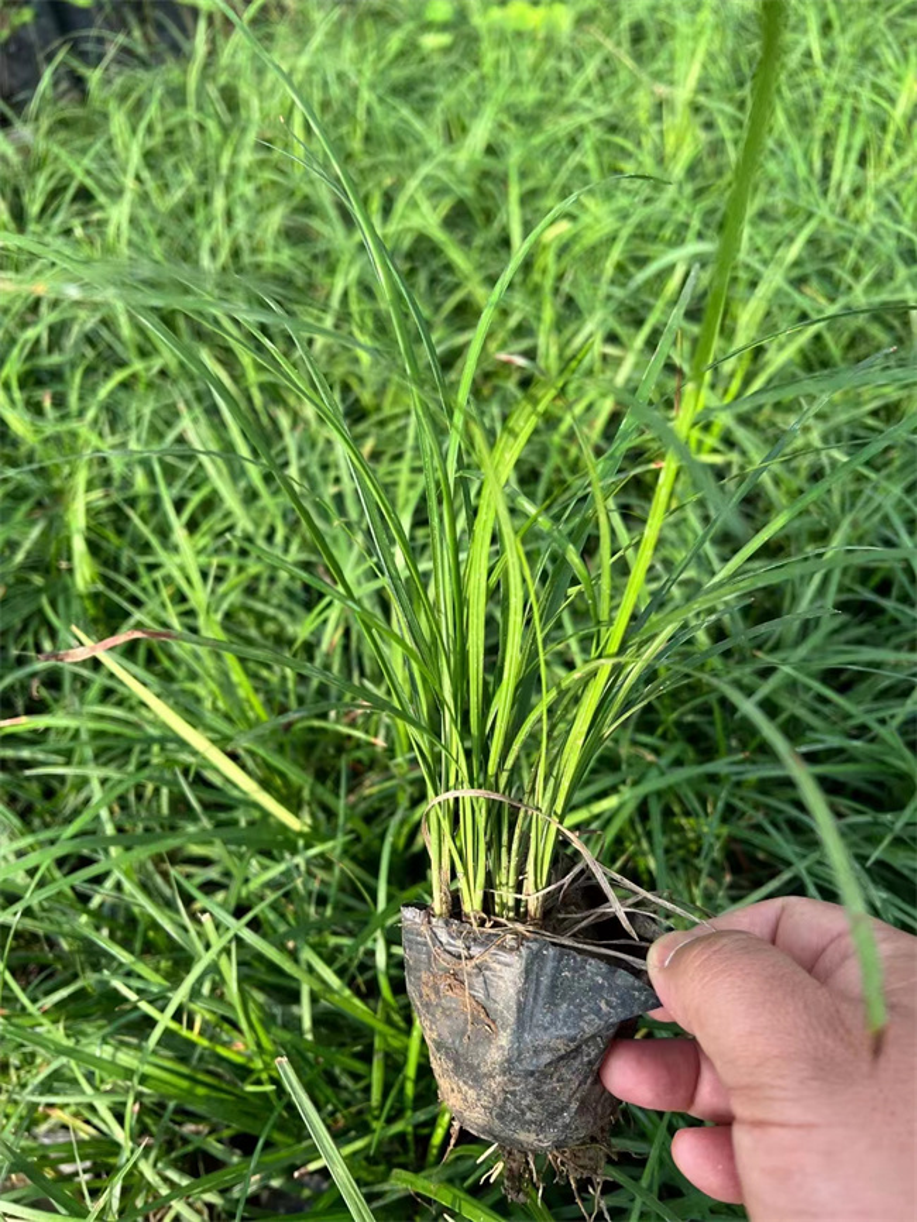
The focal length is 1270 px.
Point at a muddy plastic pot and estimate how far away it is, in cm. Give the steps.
Location: (517, 1029)
Edges: (407, 908), (607, 1128)
Apparent size = sqrt((607 - 407)**2 + (1128 - 908)**2) = 297 px
Physical size ~ 9.2 cm
Distance from the camera = focal length * physical size / apparent size = 1270 * 9.2 / 297 = 39.3 cm
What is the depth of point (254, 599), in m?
0.636
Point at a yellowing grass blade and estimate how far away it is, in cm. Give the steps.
Location: (195, 740)
Edges: (71, 630), (302, 830)
Apparent size = sqrt((302 - 71)**2 + (830 - 630)**2) = 306 px
Physical size ~ 11.9 cm
Distance from the camera = focal length * physical size / apparent size = 1270 * 11.9 / 306 = 49.4 cm
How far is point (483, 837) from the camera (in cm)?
39.3
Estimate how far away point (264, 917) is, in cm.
53.9
